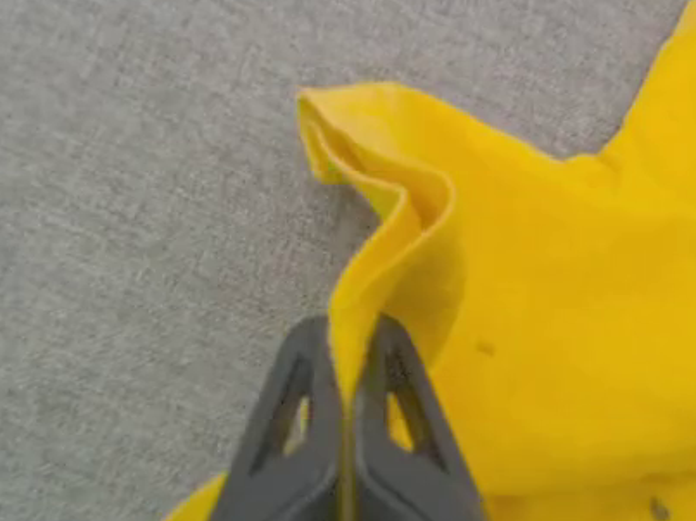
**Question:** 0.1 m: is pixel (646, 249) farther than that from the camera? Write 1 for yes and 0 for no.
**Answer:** 1

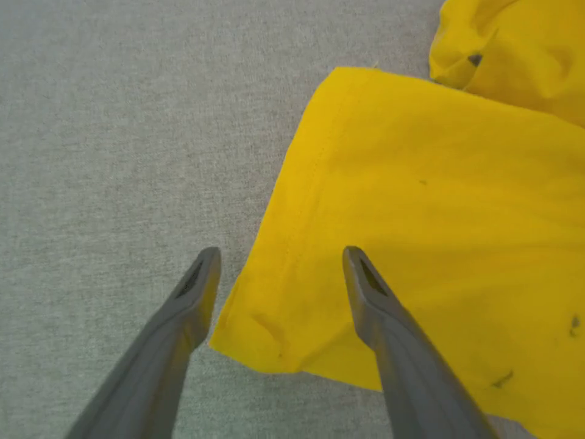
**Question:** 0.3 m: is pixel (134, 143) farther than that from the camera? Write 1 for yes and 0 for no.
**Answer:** 0

